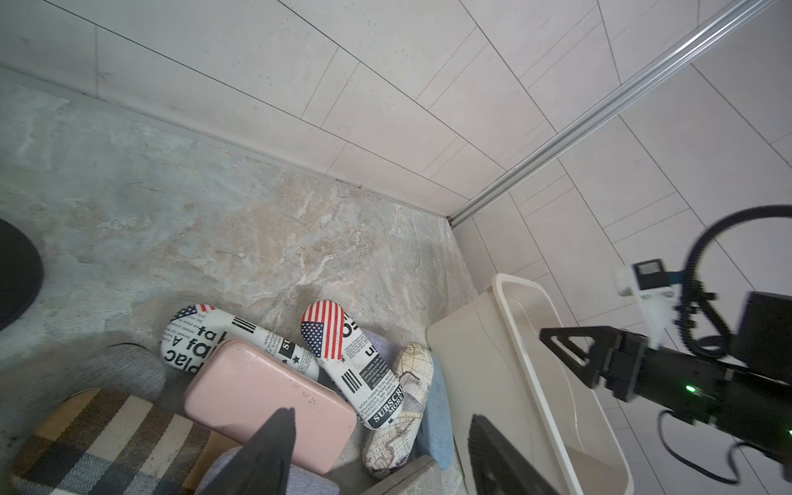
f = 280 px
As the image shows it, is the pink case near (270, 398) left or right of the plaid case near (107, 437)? Right
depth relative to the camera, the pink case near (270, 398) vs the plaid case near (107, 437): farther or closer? Farther
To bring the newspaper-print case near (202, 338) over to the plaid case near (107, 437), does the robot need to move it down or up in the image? Down
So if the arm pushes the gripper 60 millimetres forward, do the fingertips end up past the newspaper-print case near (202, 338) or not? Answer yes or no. No
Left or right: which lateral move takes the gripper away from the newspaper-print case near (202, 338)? Right
